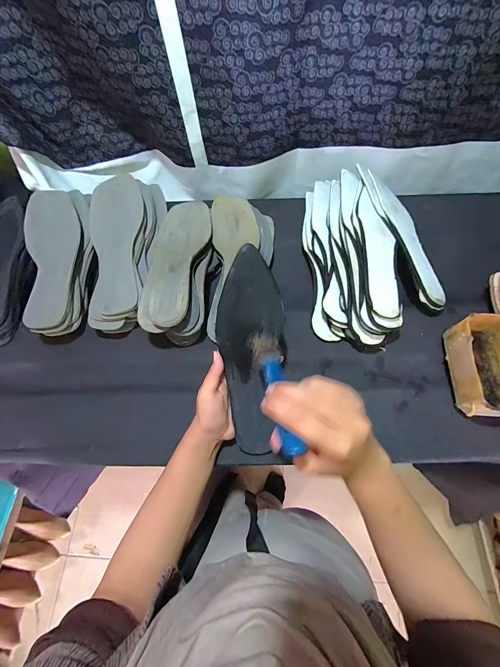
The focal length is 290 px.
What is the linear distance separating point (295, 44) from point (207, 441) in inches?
25.60

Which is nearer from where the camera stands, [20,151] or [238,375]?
[238,375]

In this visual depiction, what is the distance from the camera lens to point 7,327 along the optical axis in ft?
1.516

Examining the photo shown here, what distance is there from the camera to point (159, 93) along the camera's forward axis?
53.2cm

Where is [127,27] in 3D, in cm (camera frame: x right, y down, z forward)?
(-19.0, -47.3, 45.3)

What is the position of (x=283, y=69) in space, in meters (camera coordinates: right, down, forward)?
(0.060, -0.470, 0.521)

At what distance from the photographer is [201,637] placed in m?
0.207

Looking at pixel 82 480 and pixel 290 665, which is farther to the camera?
pixel 82 480

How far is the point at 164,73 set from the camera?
51.0cm

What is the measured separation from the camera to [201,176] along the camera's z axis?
70.1 cm

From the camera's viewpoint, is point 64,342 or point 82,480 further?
point 82,480

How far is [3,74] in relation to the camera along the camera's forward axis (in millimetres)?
513

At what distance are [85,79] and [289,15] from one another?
0.384 m

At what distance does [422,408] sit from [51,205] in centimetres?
66.7

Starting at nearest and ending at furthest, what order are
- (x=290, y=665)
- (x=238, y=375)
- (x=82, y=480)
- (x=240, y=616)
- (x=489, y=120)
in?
1. (x=290, y=665)
2. (x=240, y=616)
3. (x=238, y=375)
4. (x=489, y=120)
5. (x=82, y=480)

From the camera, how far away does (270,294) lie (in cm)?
34.0

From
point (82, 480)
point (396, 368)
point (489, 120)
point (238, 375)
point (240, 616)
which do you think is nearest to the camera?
point (240, 616)

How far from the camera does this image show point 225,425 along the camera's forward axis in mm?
366

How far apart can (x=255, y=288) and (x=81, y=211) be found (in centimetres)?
36.9

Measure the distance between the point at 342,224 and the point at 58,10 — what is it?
0.541 meters

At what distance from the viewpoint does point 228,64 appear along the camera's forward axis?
0.497 meters

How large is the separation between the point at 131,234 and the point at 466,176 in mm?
822

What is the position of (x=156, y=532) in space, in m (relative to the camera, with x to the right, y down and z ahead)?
(-0.107, 0.229, 0.336)
